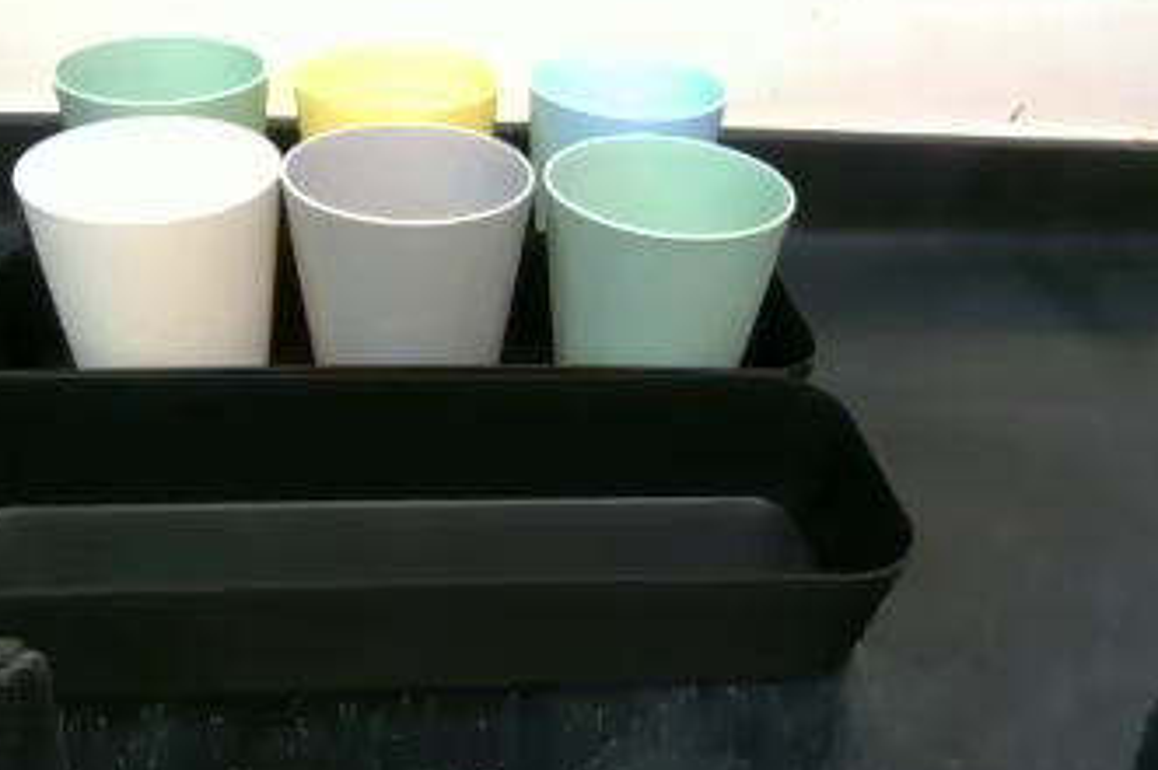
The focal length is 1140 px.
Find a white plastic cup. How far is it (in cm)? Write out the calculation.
Location: (152, 243)
Edge pixels: (34, 244), (275, 239)
Span in the image = sqrt((275 - 34)^2 + (244 - 239)^2) = 241 px
Actual span: about 6.6 cm
Distance = focal length * actual span / span in the image = 1140 * 6.6 / 241 = 31.2 cm
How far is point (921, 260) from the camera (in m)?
0.501
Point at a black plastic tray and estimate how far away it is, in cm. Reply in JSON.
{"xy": [358, 624], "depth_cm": 26.1}
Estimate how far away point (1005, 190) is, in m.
0.518
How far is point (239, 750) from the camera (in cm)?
26.3
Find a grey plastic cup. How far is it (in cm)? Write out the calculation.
Location: (411, 243)
Edge pixels: (295, 246), (523, 246)
Span in the image = 523 - 295 = 228 px
Actual span: about 6.7 cm
Distance = focal length * actual span / span in the image = 1140 * 6.7 / 228 = 33.5 cm
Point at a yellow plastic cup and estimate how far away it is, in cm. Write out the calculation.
Location: (393, 92)
Edge pixels: (295, 87), (498, 87)
Span in the image = 498 - 295 = 203 px
Actual span: about 7.3 cm
Distance = focal length * actual span / span in the image = 1140 * 7.3 / 203 = 41.0 cm
